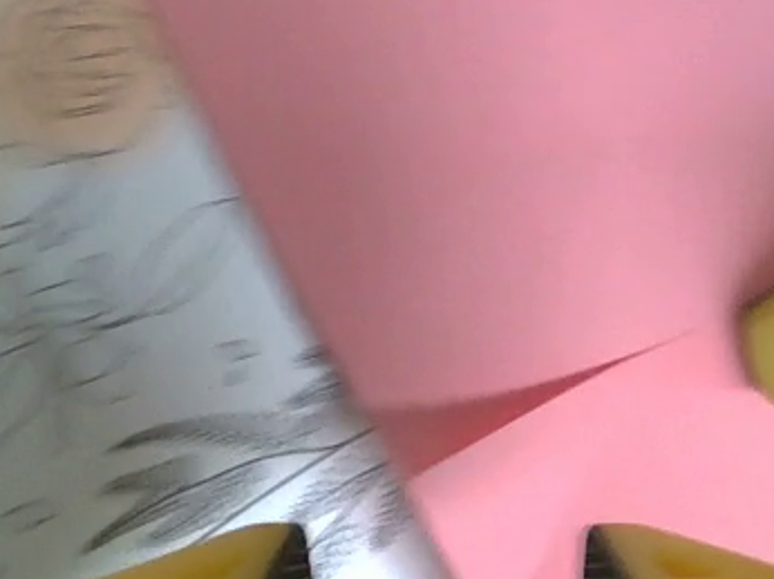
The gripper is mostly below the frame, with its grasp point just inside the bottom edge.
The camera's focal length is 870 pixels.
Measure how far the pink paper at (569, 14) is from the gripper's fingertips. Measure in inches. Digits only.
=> 2.8
